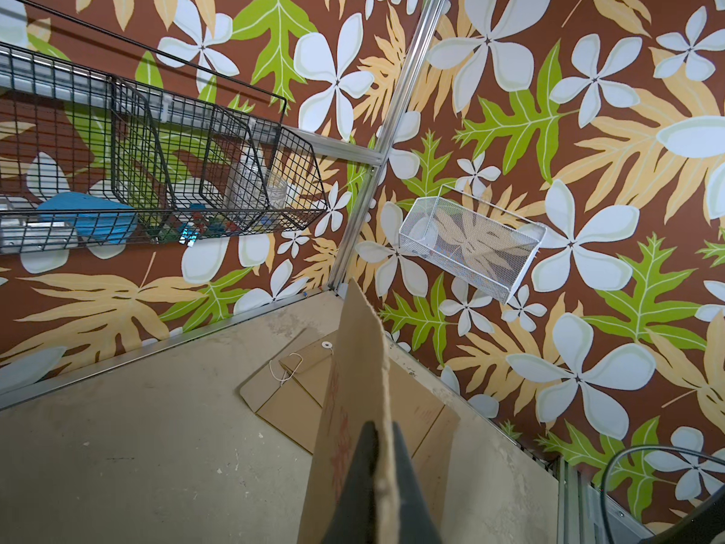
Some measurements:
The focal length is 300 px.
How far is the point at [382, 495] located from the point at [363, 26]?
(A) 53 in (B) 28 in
B
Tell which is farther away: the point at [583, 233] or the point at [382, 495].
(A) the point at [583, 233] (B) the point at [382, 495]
A
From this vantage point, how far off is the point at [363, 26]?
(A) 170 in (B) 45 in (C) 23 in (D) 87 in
C
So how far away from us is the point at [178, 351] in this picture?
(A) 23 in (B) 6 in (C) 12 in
A
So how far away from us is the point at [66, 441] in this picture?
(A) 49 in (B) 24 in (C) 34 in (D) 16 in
D
